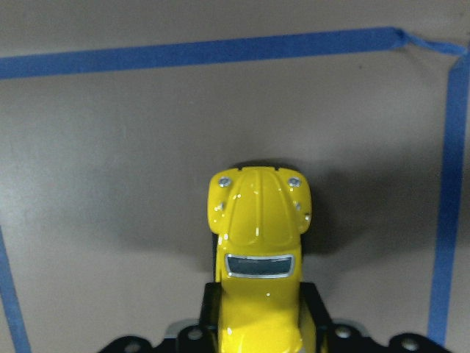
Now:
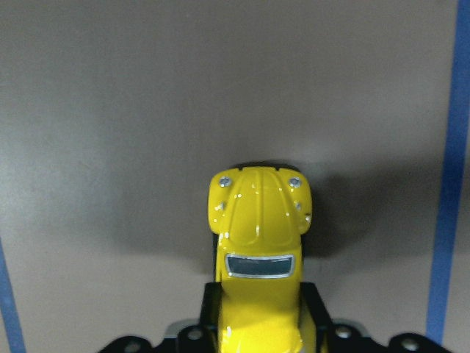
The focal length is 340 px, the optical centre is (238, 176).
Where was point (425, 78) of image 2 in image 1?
[419, 153]
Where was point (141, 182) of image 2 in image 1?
[153, 250]
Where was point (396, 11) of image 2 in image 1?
[390, 94]
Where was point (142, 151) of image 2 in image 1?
[154, 222]
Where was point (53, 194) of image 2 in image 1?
[72, 261]
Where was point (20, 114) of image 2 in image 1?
[40, 190]
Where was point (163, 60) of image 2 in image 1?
[172, 141]
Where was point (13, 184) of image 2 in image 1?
[34, 253]
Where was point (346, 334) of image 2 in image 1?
on the gripper
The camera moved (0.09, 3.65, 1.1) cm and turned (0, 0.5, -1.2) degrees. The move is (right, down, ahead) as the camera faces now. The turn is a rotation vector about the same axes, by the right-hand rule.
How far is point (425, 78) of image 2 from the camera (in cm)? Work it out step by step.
Same point in image 1: (419, 153)
Lens distortion: small
Without the rotation = (419, 153) rotated by (0, -0.5, 1.2) degrees = (416, 157)
Parallax in y = 157 - 78 = 79 px
Pixels from centre = 157 - 176 = -19 px
Depth = (focal length × move down - pixels from centre × move ahead) / parallax = (340 × 3.65 - (-19) × 1.1) / 79 = (1241 - (-20.9)) / 79 = 1261.9 / 79 = 16.0 cm
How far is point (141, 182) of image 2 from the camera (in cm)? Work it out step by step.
Same point in image 1: (153, 250)
Lens distortion: small
Without the rotation = (153, 250) rotated by (0, -0.5, 1.2) degrees = (148, 248)
Parallax in y = 248 - 182 = 66 px
Pixels from centre = 248 - 176 = 72 px
Depth = (focal length × move down - pixels from centre × move ahead) / parallax = (340 × 3.65 - 72 × 1.1) / 66 = (1241 - 79.2) / 66 = 1161.8 / 66 = 17.6 cm
